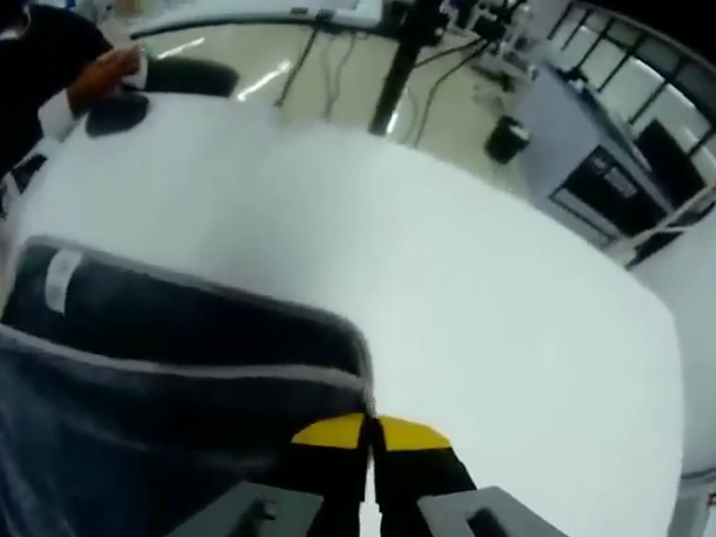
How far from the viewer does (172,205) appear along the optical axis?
0.651 ft

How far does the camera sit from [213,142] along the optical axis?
0.240m

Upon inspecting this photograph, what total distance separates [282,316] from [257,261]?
1.91 inches

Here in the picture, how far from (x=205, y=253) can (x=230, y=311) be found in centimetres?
5.2

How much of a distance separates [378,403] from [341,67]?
2307 mm

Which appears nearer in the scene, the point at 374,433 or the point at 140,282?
the point at 374,433

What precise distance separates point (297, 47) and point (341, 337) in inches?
104.99

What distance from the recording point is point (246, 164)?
23.5cm

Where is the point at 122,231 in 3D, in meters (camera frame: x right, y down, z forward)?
(-0.189, -0.033, 0.177)

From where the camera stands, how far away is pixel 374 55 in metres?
2.102

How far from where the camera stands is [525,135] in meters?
1.515

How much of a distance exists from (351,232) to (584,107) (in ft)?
6.410

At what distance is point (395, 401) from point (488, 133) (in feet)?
7.350

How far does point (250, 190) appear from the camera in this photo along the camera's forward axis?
223 millimetres

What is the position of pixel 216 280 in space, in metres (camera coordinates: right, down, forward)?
(-0.096, 0.007, 0.181)

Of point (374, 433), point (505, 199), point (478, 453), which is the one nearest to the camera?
point (374, 433)

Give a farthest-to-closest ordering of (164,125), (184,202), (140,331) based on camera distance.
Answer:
(164,125), (184,202), (140,331)

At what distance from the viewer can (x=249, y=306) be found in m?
0.170

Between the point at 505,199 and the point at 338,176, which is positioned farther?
the point at 505,199

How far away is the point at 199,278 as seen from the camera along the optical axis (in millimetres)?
177

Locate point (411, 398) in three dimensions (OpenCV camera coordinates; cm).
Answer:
(3.5, 8.6, 17.6)

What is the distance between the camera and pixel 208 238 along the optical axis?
194mm

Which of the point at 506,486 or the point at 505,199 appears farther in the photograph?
the point at 505,199
